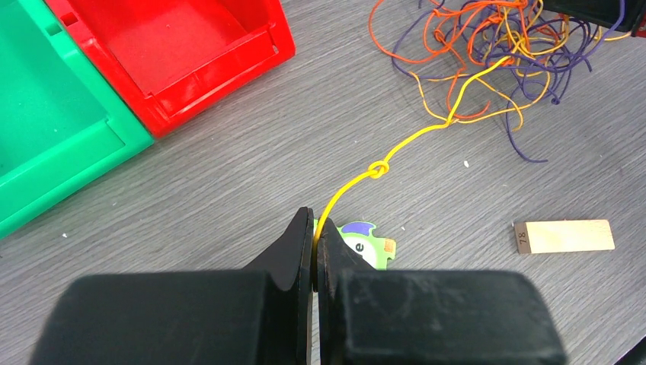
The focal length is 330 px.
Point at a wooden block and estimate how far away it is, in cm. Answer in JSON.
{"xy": [559, 236], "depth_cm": 25.7}
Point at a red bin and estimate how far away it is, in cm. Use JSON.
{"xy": [176, 51], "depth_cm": 26.4}
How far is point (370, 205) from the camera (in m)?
0.257
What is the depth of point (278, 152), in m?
0.257
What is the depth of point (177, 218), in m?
0.235
